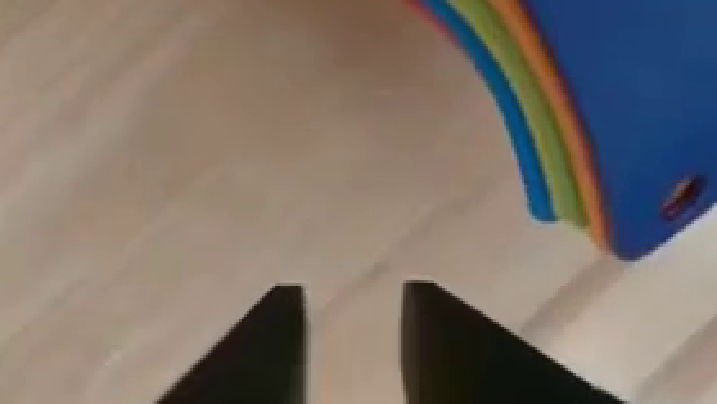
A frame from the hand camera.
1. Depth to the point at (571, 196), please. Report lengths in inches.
5.6 inches.
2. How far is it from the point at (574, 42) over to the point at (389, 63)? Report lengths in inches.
2.8 inches.
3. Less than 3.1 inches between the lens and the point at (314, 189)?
No.
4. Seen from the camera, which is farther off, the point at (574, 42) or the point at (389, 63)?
The point at (389, 63).
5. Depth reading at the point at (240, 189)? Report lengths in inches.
7.1 inches.
